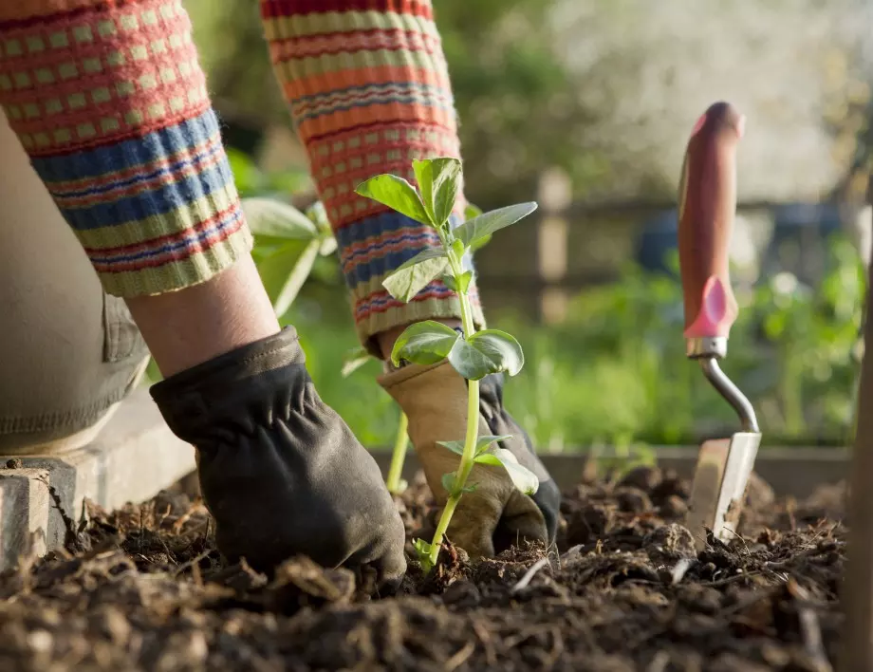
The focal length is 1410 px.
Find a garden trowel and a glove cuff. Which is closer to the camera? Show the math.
Garden trowel: at (713, 315), depth ≈ 93.7 cm
Glove cuff: at (235, 385), depth ≈ 75.6 cm
Comparison: 75.6 < 93.7
Closer: glove cuff
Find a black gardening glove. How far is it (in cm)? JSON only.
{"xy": [281, 463], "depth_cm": 75.8}
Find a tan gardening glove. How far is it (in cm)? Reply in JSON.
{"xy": [493, 483], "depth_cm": 85.7}
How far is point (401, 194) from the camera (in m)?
0.796
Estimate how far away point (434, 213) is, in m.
0.805
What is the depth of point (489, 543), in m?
0.859
